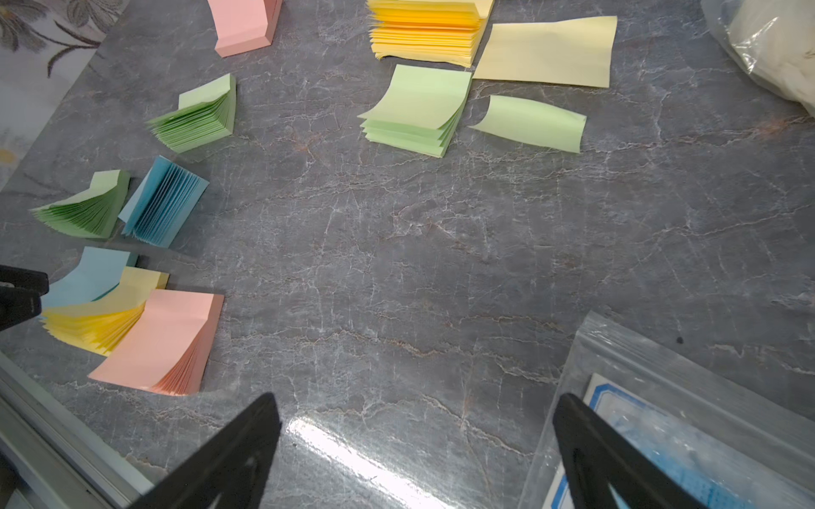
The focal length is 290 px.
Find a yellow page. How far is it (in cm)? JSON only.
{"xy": [546, 51], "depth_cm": 24.9}
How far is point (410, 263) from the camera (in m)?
0.23
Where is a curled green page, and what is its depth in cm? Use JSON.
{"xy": [529, 124], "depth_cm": 23.2}
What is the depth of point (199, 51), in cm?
42.0
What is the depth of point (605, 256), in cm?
19.1
